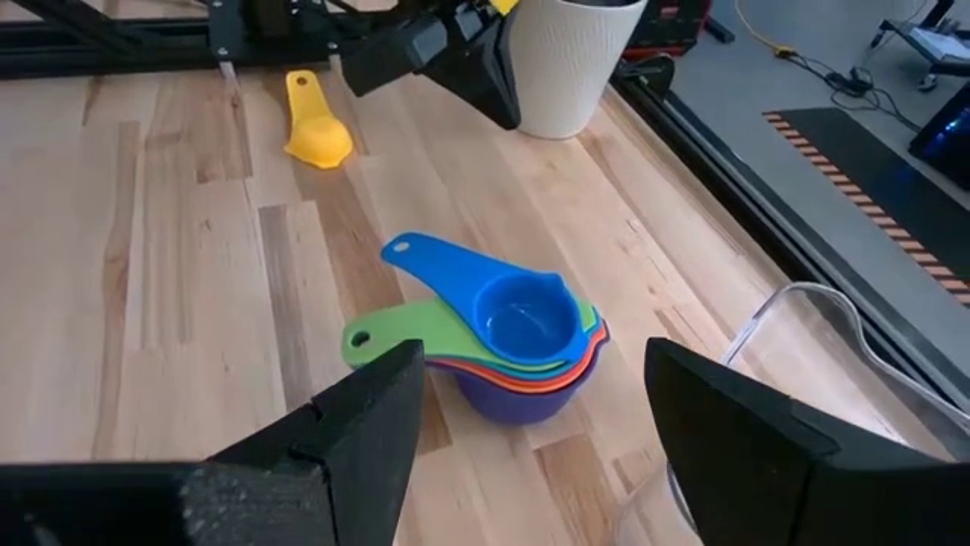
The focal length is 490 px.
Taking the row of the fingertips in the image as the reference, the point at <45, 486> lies below it.
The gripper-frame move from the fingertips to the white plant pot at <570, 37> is 5.2cm to the right, 9.6cm up and 35.9cm forward.
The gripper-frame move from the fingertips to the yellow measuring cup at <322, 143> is 16.2cm to the left, 1.1cm up and 34.4cm forward.
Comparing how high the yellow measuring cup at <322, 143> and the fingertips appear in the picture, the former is higher.
